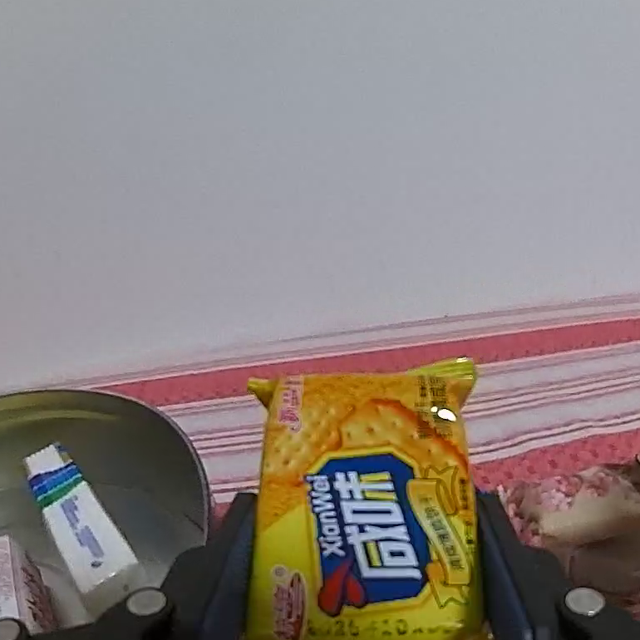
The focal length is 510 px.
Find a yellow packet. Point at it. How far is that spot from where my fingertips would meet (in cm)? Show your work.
Where the fingertips would meet: at (367, 509), depth ≈ 13.1 cm
Yellow packet: at (363, 563), depth ≈ 9.3 cm
Ahead = object depth - fingertip depth = 9.3 - 13.1 = -3.8 cm
Right of the fingertips ≈ -0.1 cm
Down from the fingertips ≈ 0.1 cm
Total distance = √(ahead² + right² + down²) = √((-3.8)² + (-0.1)² + 0.1²) = 3.8 cm
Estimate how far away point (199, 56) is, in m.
0.303
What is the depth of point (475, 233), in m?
0.424
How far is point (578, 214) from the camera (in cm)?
44.2
